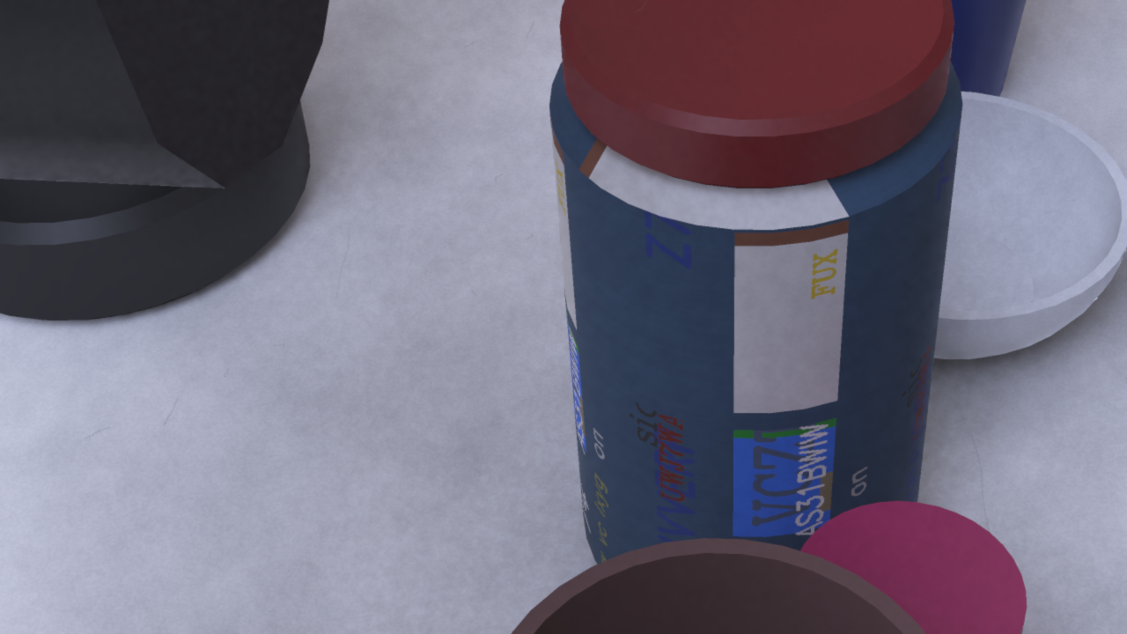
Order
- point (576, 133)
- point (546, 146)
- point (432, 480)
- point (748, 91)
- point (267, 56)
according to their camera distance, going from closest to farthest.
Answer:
point (267, 56) → point (748, 91) → point (576, 133) → point (432, 480) → point (546, 146)

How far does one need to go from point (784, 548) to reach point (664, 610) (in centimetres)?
2.3

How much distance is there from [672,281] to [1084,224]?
7.24 inches

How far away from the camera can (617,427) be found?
36.9cm

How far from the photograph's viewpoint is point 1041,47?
21.90 inches

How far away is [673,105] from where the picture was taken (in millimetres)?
310

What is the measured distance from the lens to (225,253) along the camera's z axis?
49.5 cm

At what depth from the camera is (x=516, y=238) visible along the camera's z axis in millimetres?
508

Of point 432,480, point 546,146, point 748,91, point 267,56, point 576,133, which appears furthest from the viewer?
point 546,146

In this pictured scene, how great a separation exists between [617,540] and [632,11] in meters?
0.123

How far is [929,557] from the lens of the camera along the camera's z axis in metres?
0.341

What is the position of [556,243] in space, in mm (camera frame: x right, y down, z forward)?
(-2, -20, 506)

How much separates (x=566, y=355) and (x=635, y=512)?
0.318 ft

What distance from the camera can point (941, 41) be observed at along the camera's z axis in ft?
1.047

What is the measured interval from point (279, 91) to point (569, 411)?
0.866 feet

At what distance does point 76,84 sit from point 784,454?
0.718 feet

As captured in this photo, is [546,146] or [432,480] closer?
[432,480]

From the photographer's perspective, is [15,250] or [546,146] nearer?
[15,250]

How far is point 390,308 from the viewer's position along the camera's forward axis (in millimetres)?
491

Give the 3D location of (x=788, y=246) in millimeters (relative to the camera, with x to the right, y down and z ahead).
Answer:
(39, -12, 318)

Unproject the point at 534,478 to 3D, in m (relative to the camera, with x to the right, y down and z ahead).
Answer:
(-0.007, 0.039, 0.445)

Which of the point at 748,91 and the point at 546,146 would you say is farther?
the point at 546,146

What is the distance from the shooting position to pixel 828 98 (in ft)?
1.012
